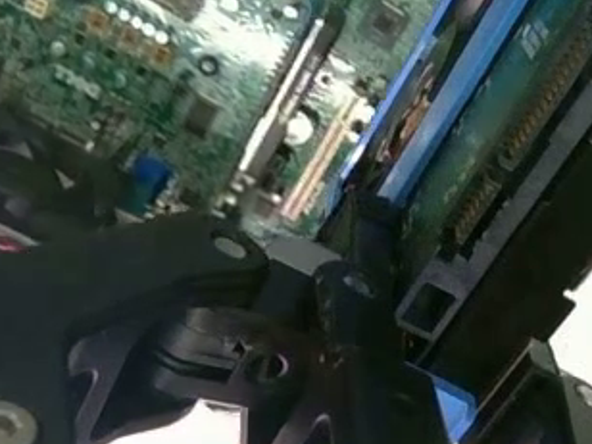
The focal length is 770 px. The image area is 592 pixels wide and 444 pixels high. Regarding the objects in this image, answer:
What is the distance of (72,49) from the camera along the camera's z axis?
0.448 meters

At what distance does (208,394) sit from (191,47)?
356mm

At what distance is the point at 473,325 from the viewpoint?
125 mm

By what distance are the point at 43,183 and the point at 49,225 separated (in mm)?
34

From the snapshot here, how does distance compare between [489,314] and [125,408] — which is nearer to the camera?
[125,408]

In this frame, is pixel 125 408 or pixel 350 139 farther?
pixel 350 139

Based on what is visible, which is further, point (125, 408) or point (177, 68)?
point (177, 68)

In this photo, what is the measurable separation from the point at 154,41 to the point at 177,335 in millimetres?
360

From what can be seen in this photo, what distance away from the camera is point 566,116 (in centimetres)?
11.0

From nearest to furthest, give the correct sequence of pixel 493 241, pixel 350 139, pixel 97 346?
pixel 97 346, pixel 493 241, pixel 350 139

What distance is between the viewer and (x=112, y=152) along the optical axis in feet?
1.543

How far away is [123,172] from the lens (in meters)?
0.421

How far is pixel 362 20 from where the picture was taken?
417 mm

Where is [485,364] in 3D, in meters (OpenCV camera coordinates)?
(0.033, 0.024, 0.128)

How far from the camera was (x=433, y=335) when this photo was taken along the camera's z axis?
126 mm

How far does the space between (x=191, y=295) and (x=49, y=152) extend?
0.325 m

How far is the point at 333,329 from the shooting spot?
101 mm

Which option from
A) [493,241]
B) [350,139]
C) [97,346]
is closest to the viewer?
[97,346]

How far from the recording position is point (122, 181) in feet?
1.358

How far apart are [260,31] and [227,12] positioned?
0.064ft

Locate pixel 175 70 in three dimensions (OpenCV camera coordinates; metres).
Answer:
(-0.065, -0.083, 0.445)

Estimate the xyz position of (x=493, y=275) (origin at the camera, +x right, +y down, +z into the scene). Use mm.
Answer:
(32, 9, 121)
